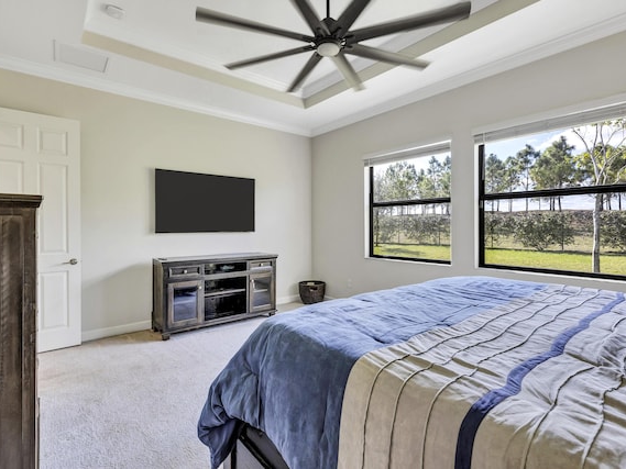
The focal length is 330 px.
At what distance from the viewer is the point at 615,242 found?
2.67 metres

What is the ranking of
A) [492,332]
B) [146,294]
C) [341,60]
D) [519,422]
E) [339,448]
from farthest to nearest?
[146,294] → [341,60] → [492,332] → [339,448] → [519,422]

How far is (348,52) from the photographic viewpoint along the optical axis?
7.18ft

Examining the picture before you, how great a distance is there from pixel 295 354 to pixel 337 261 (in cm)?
385

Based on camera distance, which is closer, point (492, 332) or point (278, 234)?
point (492, 332)

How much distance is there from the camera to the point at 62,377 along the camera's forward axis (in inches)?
106

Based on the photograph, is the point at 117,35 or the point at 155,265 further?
the point at 155,265

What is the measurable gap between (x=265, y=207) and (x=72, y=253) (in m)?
2.41

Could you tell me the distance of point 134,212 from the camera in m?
3.82

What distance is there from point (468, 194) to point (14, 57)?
4.62m

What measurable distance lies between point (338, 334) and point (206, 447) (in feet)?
4.08

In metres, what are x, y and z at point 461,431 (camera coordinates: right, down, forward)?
(0.33, 0.43, 0.71)

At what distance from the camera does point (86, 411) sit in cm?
220

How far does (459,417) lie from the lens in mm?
727

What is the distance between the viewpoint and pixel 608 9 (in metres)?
2.35

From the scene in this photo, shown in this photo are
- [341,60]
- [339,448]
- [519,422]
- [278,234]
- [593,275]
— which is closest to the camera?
[519,422]

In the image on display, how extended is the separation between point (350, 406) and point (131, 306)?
143 inches

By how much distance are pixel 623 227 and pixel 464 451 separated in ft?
9.86

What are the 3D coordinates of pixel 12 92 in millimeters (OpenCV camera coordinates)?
(-2869, -1358, 3182)

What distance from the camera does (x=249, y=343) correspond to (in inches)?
58.4

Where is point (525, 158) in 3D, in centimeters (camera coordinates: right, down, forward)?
(208, -74, 314)

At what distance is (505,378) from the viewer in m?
0.85

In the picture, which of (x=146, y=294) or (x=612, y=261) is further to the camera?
(x=146, y=294)
